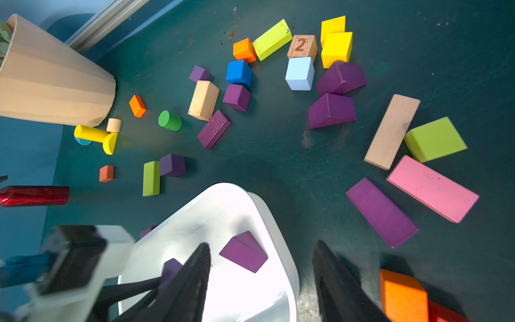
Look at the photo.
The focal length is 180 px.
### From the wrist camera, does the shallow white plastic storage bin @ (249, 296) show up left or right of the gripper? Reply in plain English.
left

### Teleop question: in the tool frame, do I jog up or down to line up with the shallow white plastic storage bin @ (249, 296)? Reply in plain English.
Shift down.

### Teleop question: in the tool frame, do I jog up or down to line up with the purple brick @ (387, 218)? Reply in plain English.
You'd move down.

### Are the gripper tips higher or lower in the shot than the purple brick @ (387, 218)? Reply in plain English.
The gripper tips are lower in the shot.

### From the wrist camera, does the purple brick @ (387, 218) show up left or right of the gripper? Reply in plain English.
right

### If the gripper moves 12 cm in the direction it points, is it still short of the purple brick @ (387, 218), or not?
No.

